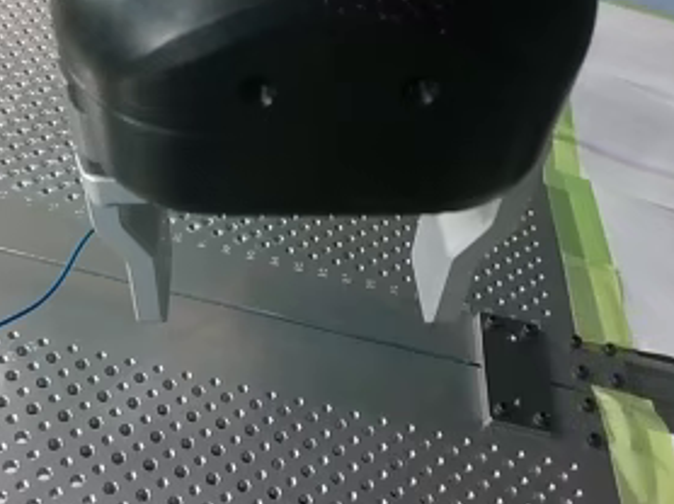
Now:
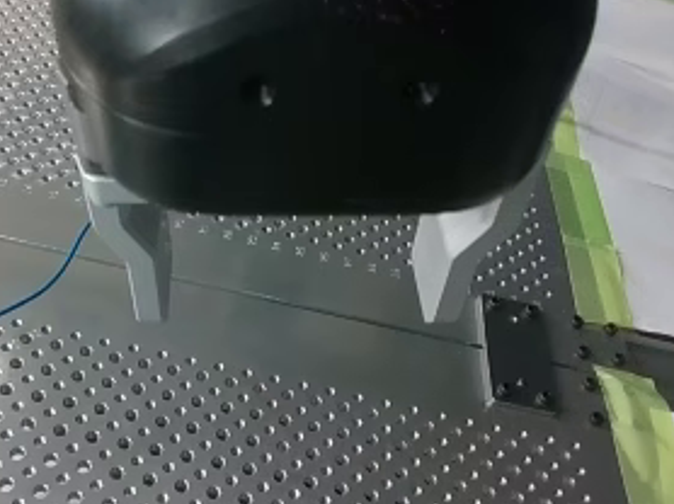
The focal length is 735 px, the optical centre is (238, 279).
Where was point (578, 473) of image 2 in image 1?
[575, 495]
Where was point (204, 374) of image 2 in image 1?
[200, 389]
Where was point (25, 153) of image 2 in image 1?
[25, 165]
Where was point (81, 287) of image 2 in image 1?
[78, 299]
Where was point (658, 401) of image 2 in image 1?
[657, 422]
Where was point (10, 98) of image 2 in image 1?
[12, 110]
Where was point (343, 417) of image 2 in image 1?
[338, 435]
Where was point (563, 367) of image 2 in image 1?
[561, 386]
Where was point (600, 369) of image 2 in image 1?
[598, 389]
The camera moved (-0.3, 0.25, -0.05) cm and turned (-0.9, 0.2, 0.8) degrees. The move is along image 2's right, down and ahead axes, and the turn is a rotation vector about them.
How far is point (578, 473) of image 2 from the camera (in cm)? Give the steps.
In image 1: (575, 495)
Lens distortion: small
Without the rotation = (575, 495) rotated by (0.9, -0.2, -0.8) degrees = (573, 478)
Parallax in x = 573 - 578 = -5 px, too small to triangulate
Estimated depth ≈ 50.9 cm
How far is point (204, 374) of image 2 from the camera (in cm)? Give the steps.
In image 1: (200, 389)
Lens distortion: small
Without the rotation = (200, 389) rotated by (0.9, -0.2, -0.8) degrees = (199, 378)
Parallax in x = 199 - 204 = -5 px, too small to triangulate
Estimated depth ≈ 49.9 cm
